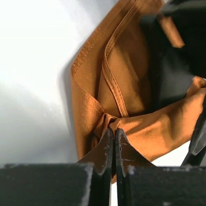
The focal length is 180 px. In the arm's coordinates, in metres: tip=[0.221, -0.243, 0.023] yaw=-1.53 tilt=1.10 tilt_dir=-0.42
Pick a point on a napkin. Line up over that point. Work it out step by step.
Napkin: pixel (119, 83)
Spot straight below the gripper: (105, 131)
Gap right in the image ≈ 0.016 m
Gap up in the image ≈ 0.045 m
Image right, in the arm's axes = (cos(yaw), sin(yaw)) = (cos(-1.53), sin(-1.53)) = (0.041, -0.999)
Image up, in the arm's axes = (-sin(yaw), cos(yaw)) = (0.999, 0.041)
Move = gap right * image right + gap up * image up = 0.016 * (0.041, -0.999) + 0.045 * (0.999, 0.041) = (0.046, -0.014) m
New position = tip + move = (0.221, -0.243) + (0.046, -0.014) = (0.267, -0.257) m
Distance to move = sqrt(0.046^2 + (-0.014)^2) = 0.048 m
Lined up already (within 0.02 m)? 0.048 >= 0.02, so no
